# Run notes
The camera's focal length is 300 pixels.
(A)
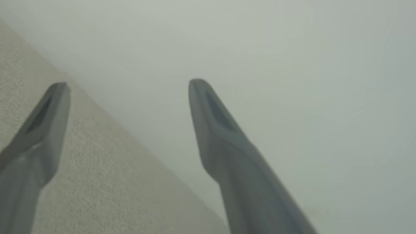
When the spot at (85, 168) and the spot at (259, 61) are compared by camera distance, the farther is the spot at (259, 61).
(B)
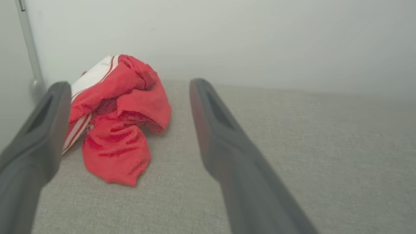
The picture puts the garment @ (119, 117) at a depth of 34.1 cm.
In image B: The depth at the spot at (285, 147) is 37.4 cm.
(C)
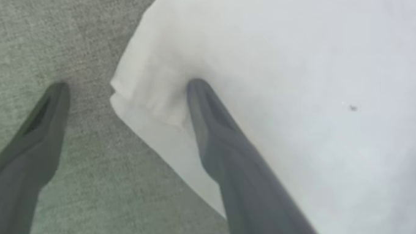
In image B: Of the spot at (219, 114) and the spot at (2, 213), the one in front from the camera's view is the spot at (2, 213).
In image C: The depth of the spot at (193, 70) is 9.9 cm.
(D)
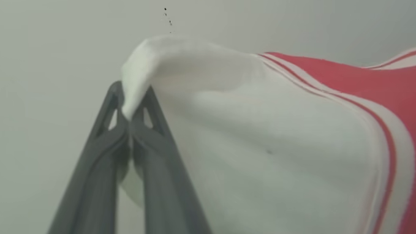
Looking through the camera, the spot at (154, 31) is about 51.5 cm away.
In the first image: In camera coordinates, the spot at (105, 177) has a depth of 35.2 cm.
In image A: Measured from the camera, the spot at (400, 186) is 94.4 cm away.
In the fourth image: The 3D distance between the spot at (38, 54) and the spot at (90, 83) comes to 9.8 cm.
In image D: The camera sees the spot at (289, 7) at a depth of 60.5 cm.
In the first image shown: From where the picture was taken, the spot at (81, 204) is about 29.4 cm away.
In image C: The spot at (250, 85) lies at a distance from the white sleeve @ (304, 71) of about 1.8 cm.
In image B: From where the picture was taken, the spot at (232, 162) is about 7.7 cm away.
